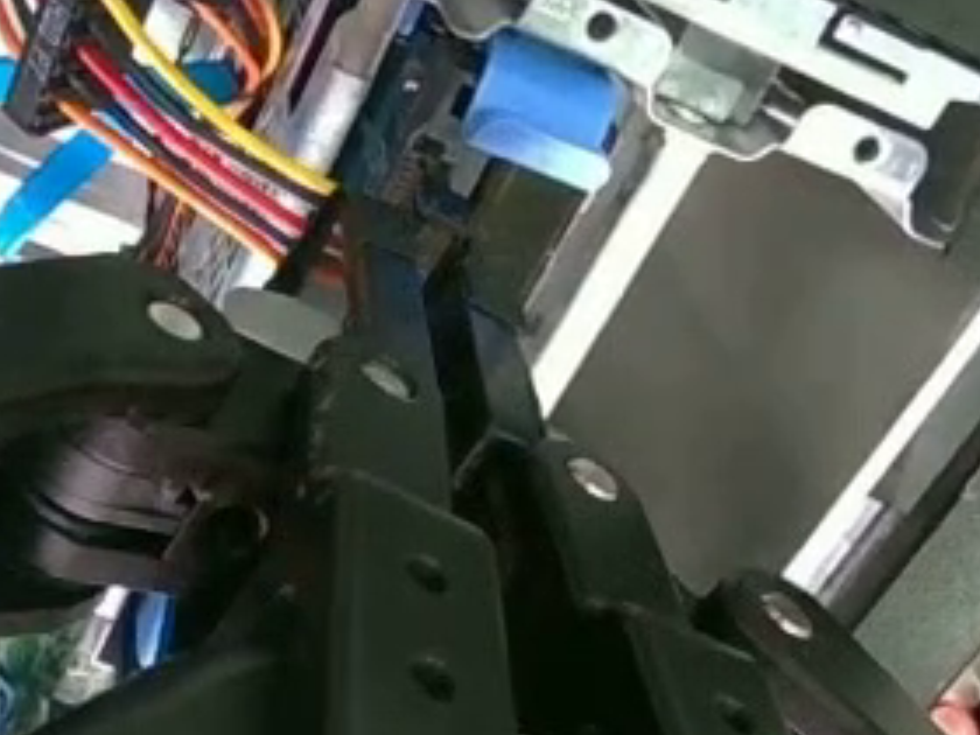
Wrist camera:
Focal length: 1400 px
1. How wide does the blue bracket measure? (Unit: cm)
Approximately 1.6 cm
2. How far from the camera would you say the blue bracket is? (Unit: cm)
Approximately 15.5 cm
